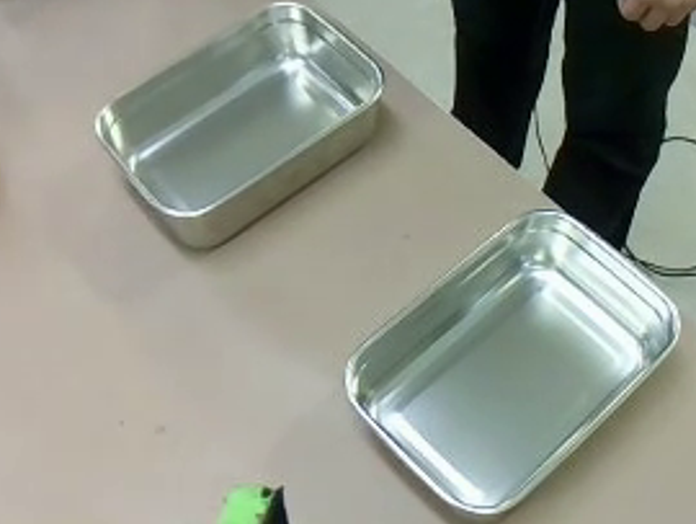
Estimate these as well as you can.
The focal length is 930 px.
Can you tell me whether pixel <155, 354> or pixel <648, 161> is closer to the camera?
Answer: pixel <155, 354>
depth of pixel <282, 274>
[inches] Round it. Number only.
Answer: 25
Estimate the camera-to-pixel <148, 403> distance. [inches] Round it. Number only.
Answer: 23
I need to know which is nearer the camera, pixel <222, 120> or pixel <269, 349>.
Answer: pixel <269, 349>
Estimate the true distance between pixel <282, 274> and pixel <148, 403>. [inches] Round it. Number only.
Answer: 5
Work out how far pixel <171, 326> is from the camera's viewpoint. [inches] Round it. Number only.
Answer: 24
